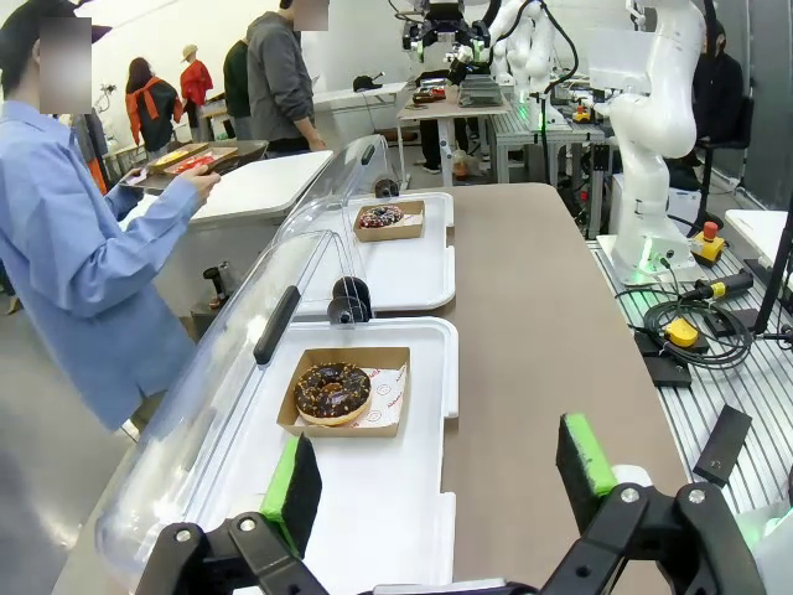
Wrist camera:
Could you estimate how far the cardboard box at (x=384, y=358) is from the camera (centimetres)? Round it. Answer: The cardboard box at (x=384, y=358) sits about 57 cm away.
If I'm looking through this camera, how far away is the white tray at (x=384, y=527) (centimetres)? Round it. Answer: 39 cm, roughly.
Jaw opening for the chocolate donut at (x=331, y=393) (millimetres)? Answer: About 88 mm.
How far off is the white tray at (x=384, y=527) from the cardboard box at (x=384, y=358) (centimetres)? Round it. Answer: roughly 23 cm
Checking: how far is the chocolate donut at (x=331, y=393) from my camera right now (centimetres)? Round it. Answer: I'd estimate 52 cm.
